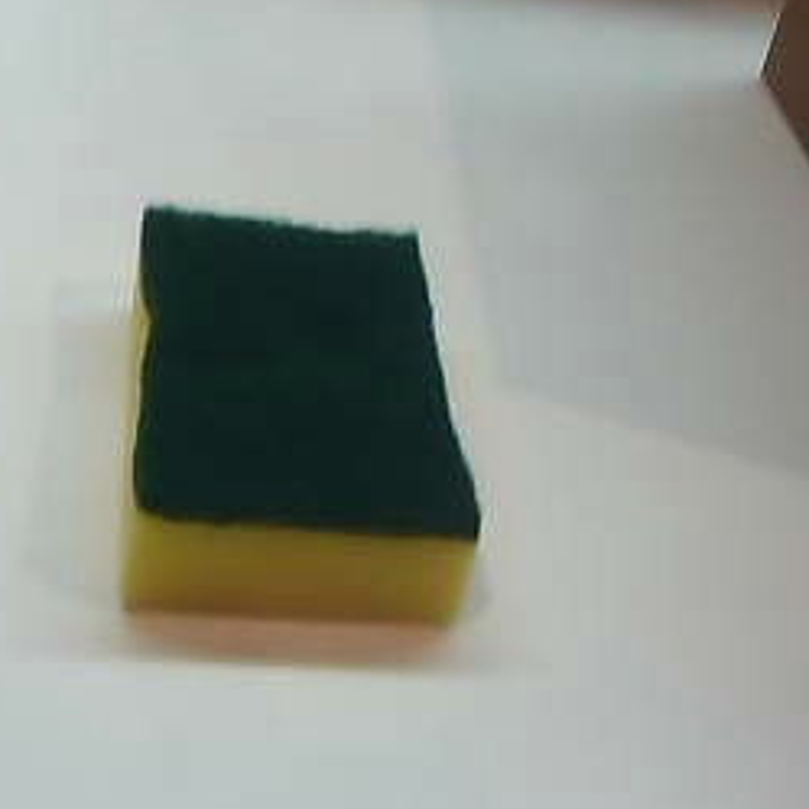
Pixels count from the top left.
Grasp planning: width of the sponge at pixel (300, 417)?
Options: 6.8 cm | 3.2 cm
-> 6.8 cm
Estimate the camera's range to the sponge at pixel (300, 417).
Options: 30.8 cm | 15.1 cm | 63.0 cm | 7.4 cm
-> 30.8 cm
